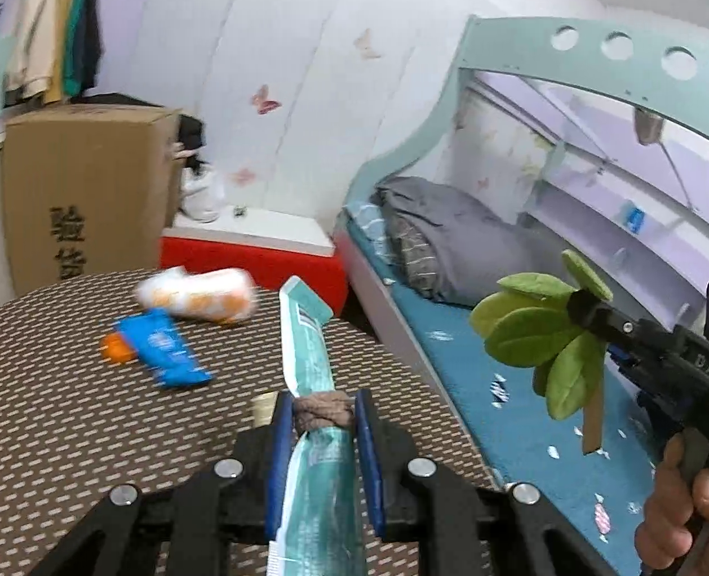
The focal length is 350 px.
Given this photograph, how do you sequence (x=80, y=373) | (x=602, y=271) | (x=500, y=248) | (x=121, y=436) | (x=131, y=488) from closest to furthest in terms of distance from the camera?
(x=131, y=488) → (x=121, y=436) → (x=80, y=373) → (x=500, y=248) → (x=602, y=271)

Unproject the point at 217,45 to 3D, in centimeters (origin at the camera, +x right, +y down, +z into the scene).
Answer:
(-51.0, -98.9, 105.7)

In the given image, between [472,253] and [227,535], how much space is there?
1260 mm

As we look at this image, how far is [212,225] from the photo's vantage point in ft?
4.044

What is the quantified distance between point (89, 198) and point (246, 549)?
82.2cm

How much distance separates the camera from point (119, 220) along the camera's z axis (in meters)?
0.693

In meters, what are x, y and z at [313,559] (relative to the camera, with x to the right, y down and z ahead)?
(-0.009, 0.071, 0.070)

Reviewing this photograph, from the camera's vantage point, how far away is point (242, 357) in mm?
316

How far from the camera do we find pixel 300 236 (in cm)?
139.4

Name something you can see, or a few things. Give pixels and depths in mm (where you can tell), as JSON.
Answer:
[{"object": "brown crumpled wad", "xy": [322, 412], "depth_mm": 112}, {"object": "round woven table", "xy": [9, 433]}, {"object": "white-and-orange wrapper", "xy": [197, 295], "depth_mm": 312}, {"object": "cardboard box", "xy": [86, 191], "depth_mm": 616}, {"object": "sprig", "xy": [537, 327], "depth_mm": 186}, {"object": "red-sided bench", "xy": [256, 258], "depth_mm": 1268}]

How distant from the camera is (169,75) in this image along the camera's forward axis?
41.47 inches

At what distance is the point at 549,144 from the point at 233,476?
2.303 meters

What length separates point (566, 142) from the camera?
1726 millimetres

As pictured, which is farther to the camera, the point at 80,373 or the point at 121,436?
the point at 80,373

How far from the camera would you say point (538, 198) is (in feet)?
6.243

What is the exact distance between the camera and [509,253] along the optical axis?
1.293 m

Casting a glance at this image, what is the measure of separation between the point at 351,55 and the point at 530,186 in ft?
4.325

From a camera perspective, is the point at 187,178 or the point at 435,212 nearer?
the point at 187,178
